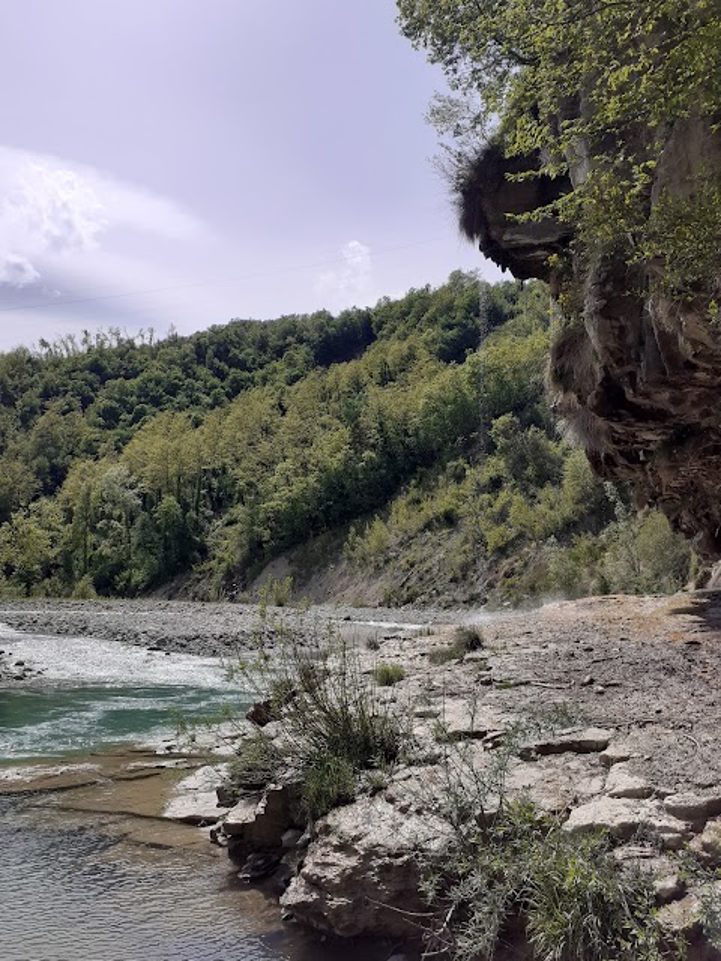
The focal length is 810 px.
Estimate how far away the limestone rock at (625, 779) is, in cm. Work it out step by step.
Endpoints: (604, 788), (653, 788)
Actual size: about 30.0 cm
Apparent size = 653 - 604 = 49 px
Depth = focal length * actual size / apparent size = 810 * 30.0 / 49 = 495.9 cm
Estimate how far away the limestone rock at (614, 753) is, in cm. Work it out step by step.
Endpoints: (599, 760), (629, 749)
Actual size: about 22.2 cm
Apparent size = sqrt((629 - 599)^2 + (760 - 749)^2) = 32 px
Depth = focal length * actual size / apparent size = 810 * 22.2 / 32 = 561.9 cm
